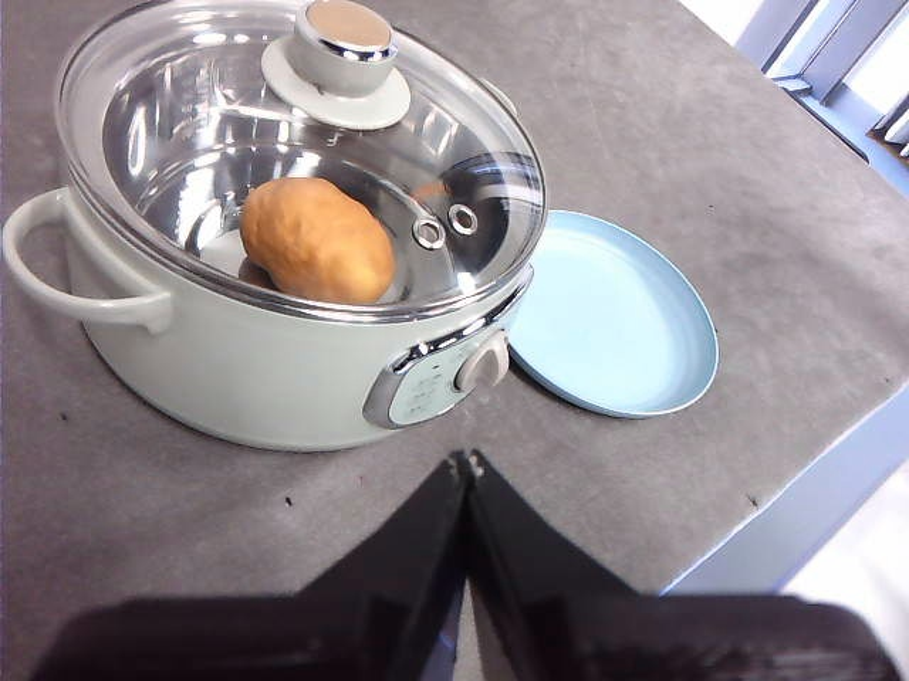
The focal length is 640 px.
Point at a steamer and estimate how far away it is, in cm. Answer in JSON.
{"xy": [284, 342], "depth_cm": 26.7}
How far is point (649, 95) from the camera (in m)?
0.784
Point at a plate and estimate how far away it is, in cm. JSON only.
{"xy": [612, 318], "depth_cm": 51.5}
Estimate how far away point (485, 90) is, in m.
0.411
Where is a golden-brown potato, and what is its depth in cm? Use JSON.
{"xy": [317, 239], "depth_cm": 33.0}
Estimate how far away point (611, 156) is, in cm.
67.1
